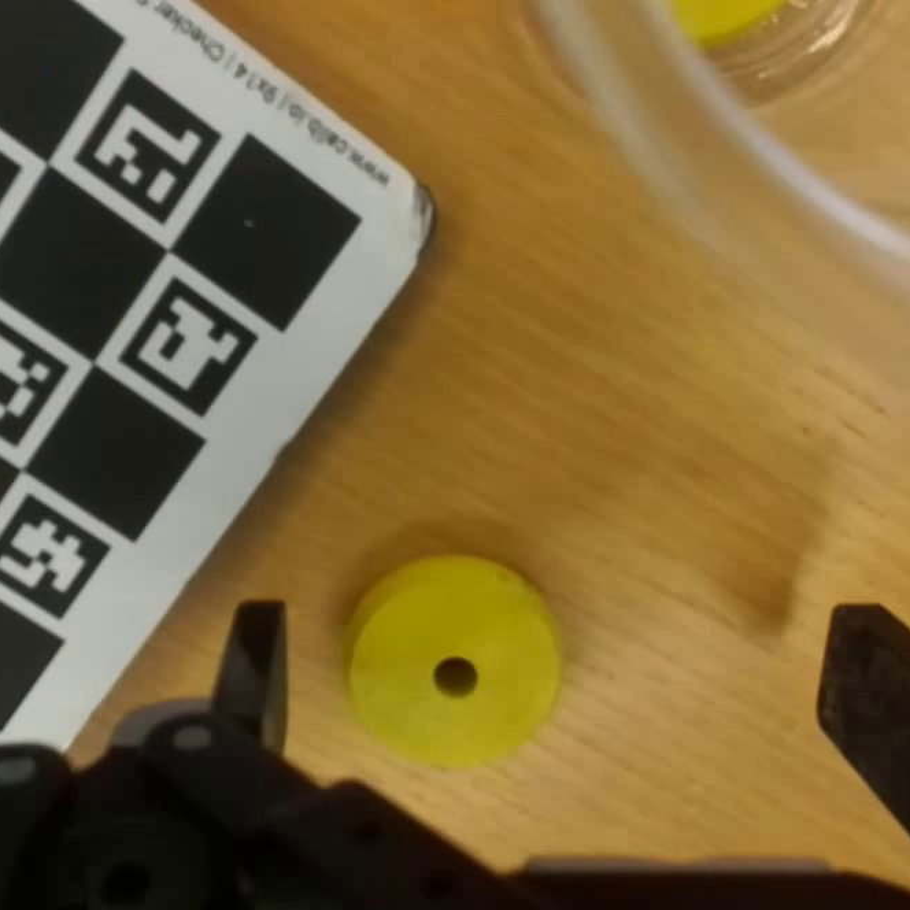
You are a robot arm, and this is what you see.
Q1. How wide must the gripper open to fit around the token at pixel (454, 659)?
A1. 3.5 centimeters

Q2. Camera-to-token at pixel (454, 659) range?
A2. 17.0 centimeters

